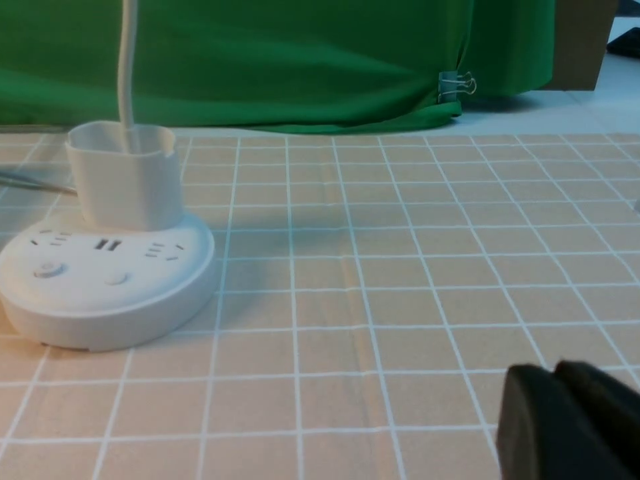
- Tell me: the spot at pixel (290,277) or the spot at pixel (443,121), which is nearer the camera?
- The spot at pixel (290,277)
- Please compare the spot at pixel (173,403) and the spot at pixel (262,243) and say which is nearer to the camera.
- The spot at pixel (173,403)
- Which is the closer of the two, the spot at pixel (35,455) or the spot at pixel (157,321)?
- The spot at pixel (35,455)
